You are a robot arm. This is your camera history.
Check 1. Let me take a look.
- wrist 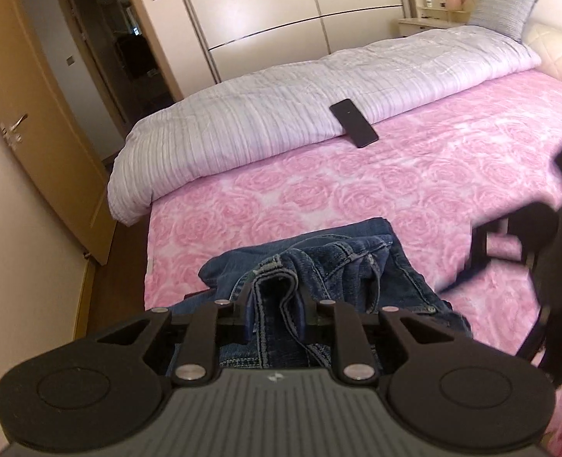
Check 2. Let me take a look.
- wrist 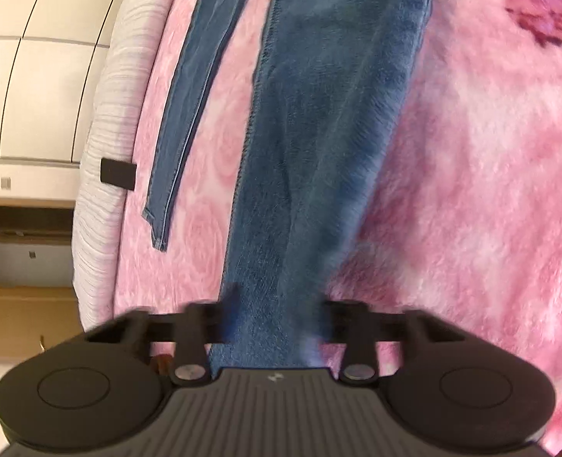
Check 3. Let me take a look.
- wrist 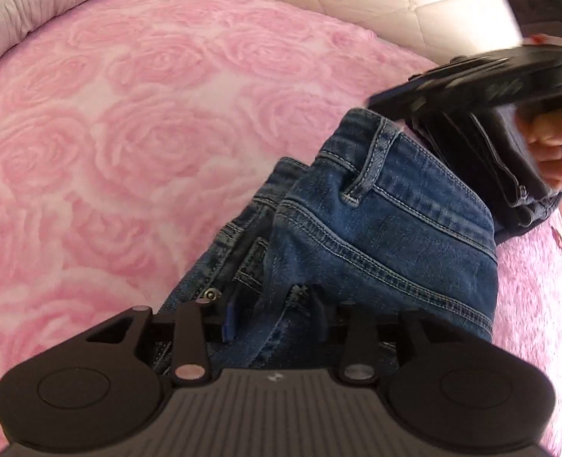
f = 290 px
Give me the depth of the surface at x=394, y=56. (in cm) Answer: Depth: 36.4 centimetres.
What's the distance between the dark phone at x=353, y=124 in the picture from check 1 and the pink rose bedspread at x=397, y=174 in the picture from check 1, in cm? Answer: Roughly 21.9 centimetres in a straight line.
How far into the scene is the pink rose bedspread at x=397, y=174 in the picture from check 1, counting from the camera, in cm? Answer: The pink rose bedspread at x=397, y=174 in the picture from check 1 sits about 61.9 centimetres away.
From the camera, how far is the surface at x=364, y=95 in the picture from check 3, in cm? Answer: 28.1 centimetres or so.
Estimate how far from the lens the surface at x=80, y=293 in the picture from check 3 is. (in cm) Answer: The surface at x=80, y=293 in the picture from check 3 sits about 12.8 centimetres away.
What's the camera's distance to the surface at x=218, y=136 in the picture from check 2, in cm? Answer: I'd estimate 31.5 centimetres.
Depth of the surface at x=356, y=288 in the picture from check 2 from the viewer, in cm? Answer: The camera is 14.9 centimetres from the surface at x=356, y=288 in the picture from check 2.
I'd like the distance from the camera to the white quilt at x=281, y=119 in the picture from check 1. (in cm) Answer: Around 72.8 centimetres.
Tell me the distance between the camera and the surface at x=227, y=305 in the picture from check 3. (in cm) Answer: Looks like 10.1 centimetres.
